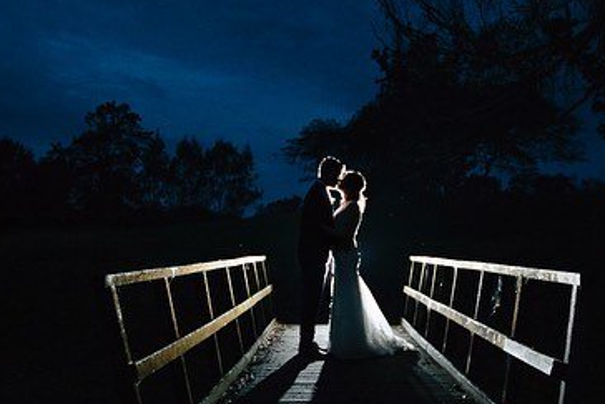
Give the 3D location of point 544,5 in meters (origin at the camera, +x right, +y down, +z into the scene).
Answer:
(2.90, -2.35, 8.17)

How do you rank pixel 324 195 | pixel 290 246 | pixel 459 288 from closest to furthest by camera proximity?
1. pixel 324 195
2. pixel 459 288
3. pixel 290 246

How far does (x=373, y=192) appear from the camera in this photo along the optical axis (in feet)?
48.2

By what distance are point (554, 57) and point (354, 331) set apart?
4077 millimetres

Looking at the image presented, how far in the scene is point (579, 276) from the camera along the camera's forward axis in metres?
3.86

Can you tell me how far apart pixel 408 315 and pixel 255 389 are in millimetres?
8520

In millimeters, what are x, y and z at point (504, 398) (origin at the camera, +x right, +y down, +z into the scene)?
(1464, 1421, 4981)

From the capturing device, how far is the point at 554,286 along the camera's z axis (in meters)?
18.6

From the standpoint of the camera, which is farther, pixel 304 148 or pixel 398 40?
pixel 304 148

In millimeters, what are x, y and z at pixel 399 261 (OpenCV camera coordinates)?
(3452, 2119, 24437)

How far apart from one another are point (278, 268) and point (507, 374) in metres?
20.7

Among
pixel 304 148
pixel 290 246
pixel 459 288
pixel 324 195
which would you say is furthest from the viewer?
pixel 304 148

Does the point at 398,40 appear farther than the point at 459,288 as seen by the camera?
No

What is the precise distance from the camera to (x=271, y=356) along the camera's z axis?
8.66m

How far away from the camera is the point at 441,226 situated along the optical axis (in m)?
28.1

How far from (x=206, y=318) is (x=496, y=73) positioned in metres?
4.82

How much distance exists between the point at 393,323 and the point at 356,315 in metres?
7.39

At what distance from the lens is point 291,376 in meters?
7.06

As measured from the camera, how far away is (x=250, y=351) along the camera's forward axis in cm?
815

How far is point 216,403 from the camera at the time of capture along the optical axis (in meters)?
5.74

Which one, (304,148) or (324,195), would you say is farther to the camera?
(304,148)

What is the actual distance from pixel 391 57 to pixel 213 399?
612cm

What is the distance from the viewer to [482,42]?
8.50 metres
